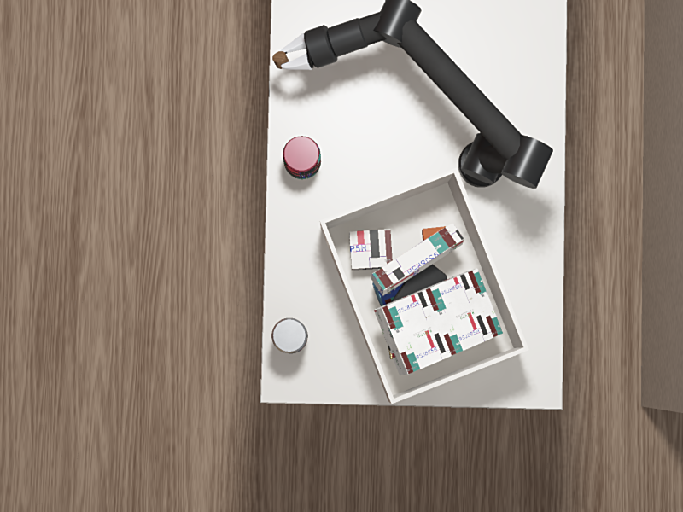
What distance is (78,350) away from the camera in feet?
12.36

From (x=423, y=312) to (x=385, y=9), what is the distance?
62.0cm

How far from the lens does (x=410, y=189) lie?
289.9cm

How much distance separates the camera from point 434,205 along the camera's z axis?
3.06m

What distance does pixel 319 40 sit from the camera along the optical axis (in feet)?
9.43

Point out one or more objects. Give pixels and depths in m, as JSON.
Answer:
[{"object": "can", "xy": [289, 335], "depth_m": 2.936}, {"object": "jar", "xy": [301, 157], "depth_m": 2.955}]

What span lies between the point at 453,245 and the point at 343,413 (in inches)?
37.80

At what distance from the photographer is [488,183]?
3.04 meters

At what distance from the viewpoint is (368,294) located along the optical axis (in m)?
3.05

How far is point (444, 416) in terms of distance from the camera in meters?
3.76

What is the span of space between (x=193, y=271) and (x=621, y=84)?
1256mm

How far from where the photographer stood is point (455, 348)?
9.569 ft

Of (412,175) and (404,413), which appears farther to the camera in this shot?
(404,413)

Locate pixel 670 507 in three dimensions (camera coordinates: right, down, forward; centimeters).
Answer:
(86.9, 66.4, 374.5)

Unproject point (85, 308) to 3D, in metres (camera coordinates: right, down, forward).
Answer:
(-0.681, 0.140, 3.774)

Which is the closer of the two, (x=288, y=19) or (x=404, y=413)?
(x=288, y=19)

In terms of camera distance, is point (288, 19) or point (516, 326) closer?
point (516, 326)

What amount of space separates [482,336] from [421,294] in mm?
158
